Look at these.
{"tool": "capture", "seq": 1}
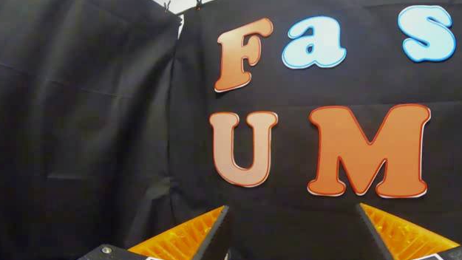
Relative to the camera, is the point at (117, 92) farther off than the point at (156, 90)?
nope
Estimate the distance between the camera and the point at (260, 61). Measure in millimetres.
~935 millimetres
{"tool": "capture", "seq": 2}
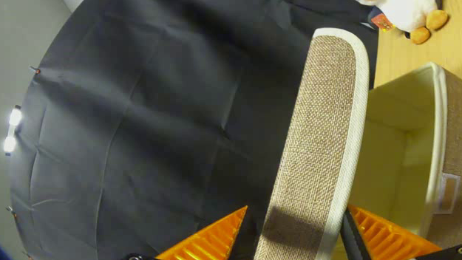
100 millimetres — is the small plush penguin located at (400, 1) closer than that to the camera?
nope
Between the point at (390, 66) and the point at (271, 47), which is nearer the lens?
the point at (390, 66)
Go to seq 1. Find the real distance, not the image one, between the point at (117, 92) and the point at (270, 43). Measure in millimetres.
~725 millimetres
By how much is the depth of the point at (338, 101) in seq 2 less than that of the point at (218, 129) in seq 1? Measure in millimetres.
890 millimetres
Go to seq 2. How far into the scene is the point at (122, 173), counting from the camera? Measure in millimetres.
~832 millimetres
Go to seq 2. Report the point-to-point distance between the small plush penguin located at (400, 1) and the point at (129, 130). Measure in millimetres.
~919 millimetres
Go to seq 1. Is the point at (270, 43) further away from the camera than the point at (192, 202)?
nope
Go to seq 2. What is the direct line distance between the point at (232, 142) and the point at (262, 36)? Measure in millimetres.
~473 millimetres
